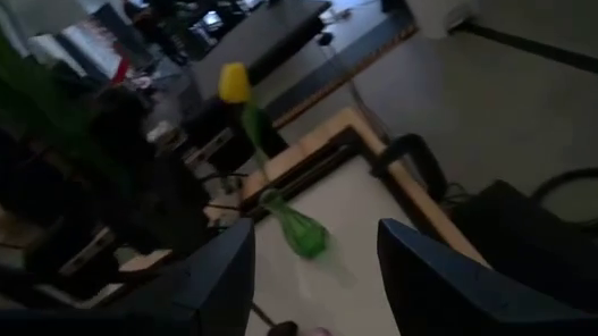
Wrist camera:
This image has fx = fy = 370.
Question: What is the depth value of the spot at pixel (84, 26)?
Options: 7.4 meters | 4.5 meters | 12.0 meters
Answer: 4.5 meters

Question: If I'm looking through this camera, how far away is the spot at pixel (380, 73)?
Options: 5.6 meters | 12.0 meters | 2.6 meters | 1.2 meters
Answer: 2.6 meters

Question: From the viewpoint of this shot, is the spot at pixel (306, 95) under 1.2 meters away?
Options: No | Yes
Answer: No

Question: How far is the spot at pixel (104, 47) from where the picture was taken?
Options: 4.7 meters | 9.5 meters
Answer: 4.7 meters

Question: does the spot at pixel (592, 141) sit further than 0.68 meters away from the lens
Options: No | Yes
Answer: Yes

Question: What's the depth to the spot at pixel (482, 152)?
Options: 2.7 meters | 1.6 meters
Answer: 1.6 meters

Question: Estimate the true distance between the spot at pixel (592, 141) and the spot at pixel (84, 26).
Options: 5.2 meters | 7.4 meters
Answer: 5.2 meters

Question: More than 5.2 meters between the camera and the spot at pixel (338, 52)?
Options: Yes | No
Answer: No

